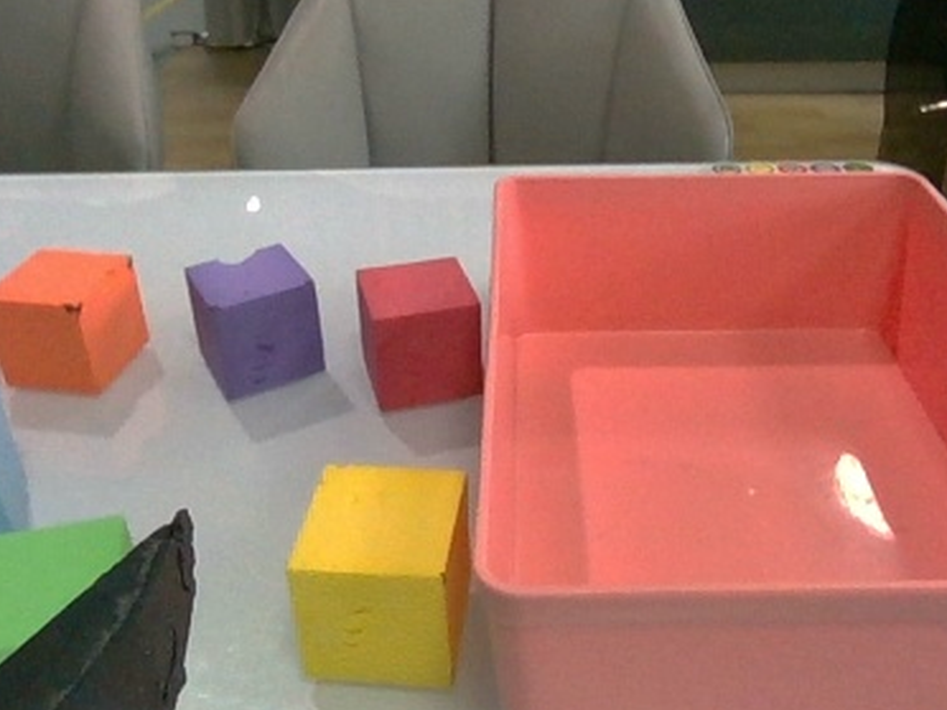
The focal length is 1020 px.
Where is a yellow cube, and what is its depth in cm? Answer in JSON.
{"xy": [378, 571], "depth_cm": 37.2}
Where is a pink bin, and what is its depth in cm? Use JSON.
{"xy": [785, 418], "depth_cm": 54.8}
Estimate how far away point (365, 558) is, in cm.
37.9
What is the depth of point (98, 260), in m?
0.600
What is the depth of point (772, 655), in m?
0.321
